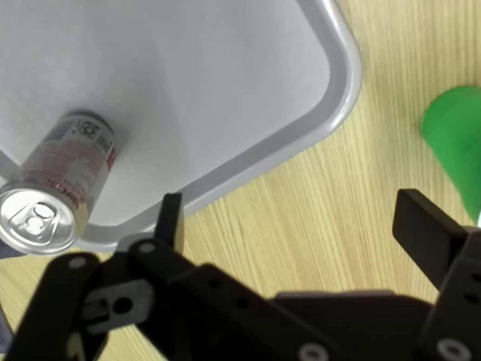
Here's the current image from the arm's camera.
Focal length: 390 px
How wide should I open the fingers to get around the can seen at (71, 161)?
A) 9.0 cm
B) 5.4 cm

B) 5.4 cm

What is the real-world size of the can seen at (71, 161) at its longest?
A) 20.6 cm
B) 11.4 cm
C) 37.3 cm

B) 11.4 cm

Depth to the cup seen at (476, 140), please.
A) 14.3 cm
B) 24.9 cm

B) 24.9 cm

